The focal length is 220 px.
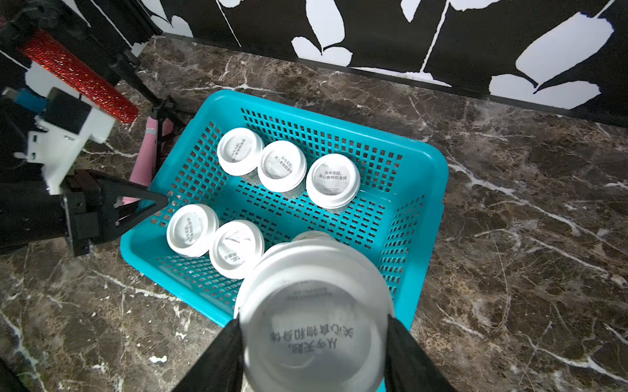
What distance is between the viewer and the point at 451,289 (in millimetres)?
300

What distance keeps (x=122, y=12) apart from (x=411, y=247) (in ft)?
2.725

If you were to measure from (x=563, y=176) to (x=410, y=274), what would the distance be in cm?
30.6

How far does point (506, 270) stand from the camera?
0.296 meters

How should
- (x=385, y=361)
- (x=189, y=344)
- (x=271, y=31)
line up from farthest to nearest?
1. (x=271, y=31)
2. (x=189, y=344)
3. (x=385, y=361)

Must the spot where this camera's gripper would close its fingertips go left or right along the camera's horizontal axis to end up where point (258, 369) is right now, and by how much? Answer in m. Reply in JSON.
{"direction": "left", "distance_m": 0.020}

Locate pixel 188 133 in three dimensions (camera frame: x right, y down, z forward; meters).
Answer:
(-0.177, -0.092, 0.319)

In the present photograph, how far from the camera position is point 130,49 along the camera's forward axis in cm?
59.6

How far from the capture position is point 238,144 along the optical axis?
339 mm

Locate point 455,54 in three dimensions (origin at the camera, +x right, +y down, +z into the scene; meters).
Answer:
(0.240, -0.227, 0.364)

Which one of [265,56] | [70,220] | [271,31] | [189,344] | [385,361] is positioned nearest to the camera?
[385,361]

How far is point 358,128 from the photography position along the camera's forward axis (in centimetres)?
27.7

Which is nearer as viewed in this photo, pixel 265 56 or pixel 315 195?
pixel 315 195

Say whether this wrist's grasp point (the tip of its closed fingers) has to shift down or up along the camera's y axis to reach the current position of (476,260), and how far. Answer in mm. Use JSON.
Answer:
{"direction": "down", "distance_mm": 26}

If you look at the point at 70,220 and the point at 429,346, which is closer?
the point at 70,220

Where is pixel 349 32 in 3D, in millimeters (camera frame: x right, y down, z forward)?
(71, -289, 403)

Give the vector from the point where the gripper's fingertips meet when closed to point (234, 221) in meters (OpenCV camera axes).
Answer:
(-0.103, -0.025, 0.198)

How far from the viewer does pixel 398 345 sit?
7.7 centimetres

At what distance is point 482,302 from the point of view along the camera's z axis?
0.951 feet

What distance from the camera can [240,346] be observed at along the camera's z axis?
0.085 m

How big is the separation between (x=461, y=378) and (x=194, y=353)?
363mm

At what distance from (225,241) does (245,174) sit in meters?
0.096

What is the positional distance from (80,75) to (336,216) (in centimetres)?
43.8

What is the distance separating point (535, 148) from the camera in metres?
0.340

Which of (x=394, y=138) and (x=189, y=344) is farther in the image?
(x=189, y=344)

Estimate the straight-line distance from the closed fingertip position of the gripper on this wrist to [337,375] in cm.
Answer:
1.9

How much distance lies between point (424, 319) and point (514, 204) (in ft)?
0.672
